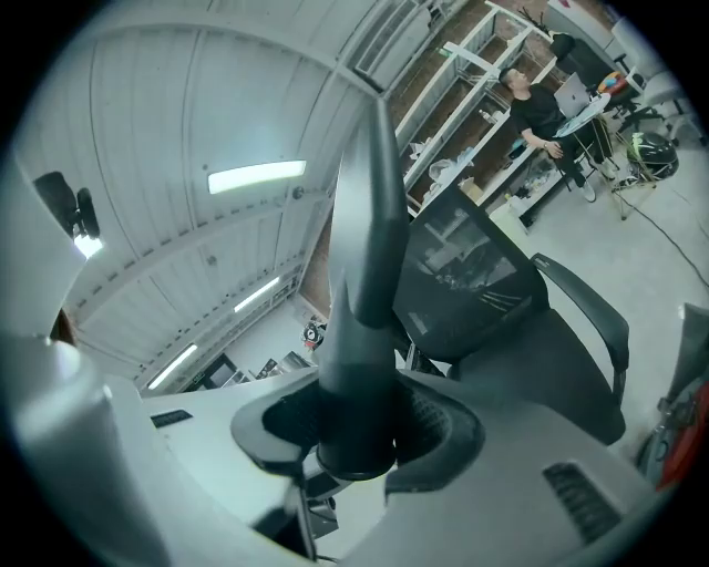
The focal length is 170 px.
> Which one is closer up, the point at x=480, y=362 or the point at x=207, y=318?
The point at x=480, y=362
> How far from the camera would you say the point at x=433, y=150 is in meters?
1.75 m
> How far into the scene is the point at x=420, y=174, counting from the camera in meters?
2.22 m
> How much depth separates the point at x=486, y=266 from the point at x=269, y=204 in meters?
1.87 m
